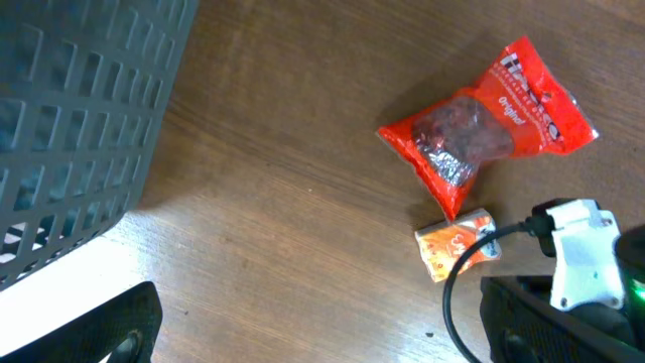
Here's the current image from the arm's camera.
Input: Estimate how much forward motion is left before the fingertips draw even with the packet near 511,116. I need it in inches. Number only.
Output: 8.6
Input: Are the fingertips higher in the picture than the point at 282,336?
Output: yes
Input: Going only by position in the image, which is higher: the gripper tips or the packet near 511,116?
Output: the packet near 511,116
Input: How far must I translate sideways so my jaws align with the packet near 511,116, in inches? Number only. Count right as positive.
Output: +6.7
